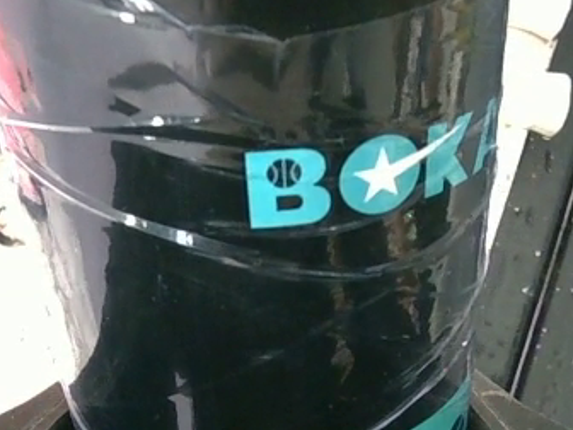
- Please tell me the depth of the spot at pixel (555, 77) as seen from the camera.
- 33.0 centimeters
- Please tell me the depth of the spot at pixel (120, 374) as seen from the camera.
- 8.4 centimeters
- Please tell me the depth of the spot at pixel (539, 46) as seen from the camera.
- 35.9 centimeters
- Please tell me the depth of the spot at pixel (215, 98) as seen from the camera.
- 6.6 centimeters
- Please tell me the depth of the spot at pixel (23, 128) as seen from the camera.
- 7.6 centimeters
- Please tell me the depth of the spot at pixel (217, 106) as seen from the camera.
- 6.6 centimeters
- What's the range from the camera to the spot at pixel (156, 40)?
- 6.5 centimeters
